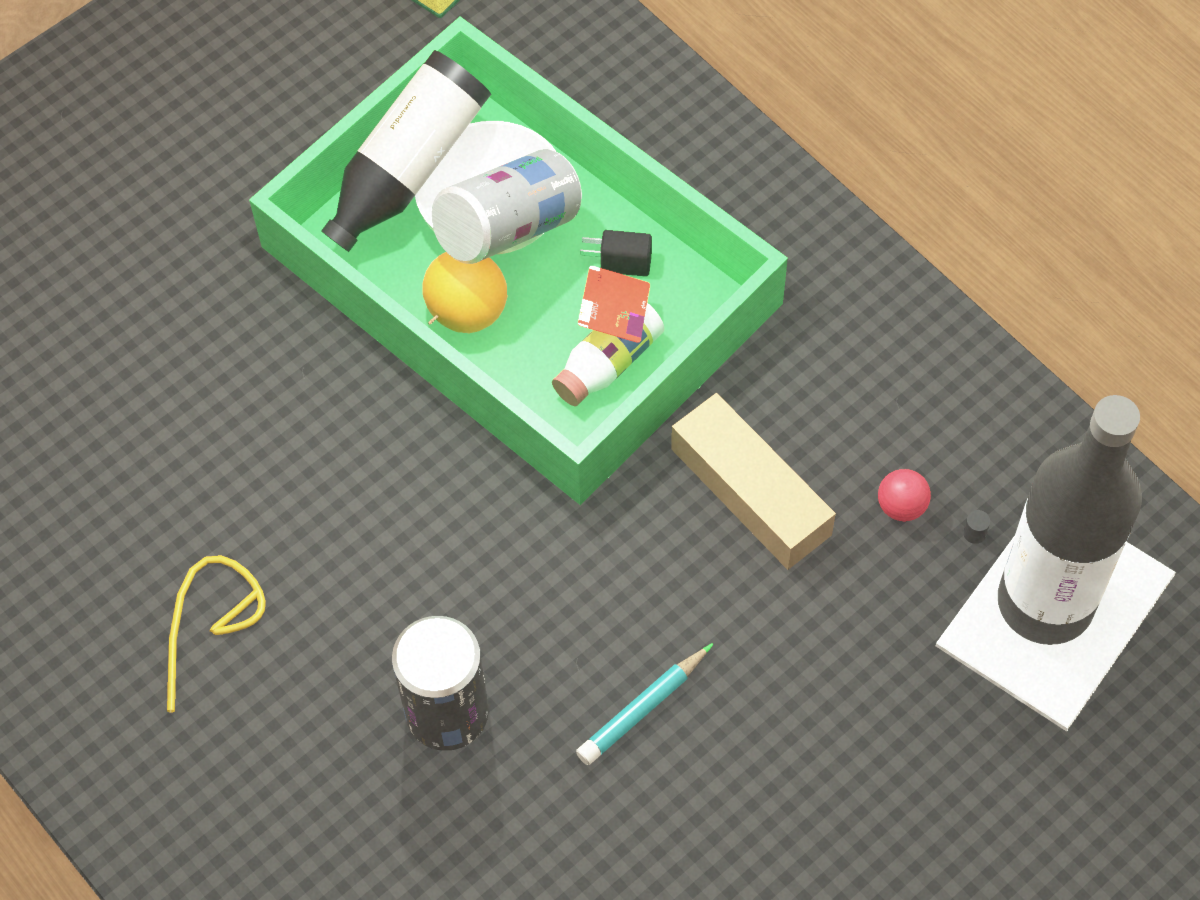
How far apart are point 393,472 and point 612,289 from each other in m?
0.240

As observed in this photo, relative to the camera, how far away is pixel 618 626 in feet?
6.212

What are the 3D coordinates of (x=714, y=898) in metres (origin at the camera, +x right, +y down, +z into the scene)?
(0.087, 0.342, 1.789)

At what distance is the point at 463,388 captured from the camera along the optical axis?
1.947 m

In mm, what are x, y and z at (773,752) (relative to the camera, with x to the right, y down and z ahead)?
(136, 238, 1842)

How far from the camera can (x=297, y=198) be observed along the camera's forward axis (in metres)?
2.038

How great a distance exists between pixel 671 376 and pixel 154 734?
0.505m

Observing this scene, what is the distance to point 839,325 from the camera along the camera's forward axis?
6.627ft

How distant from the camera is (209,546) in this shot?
1.932 metres

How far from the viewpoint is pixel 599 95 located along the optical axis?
2.135m

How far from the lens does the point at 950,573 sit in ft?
6.269

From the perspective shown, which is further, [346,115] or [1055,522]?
[346,115]

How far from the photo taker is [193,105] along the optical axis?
7.009 feet

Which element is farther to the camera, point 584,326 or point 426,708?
point 584,326

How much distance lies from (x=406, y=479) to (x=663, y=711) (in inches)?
11.67

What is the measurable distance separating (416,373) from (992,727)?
0.568 m

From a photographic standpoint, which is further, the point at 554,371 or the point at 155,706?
the point at 554,371
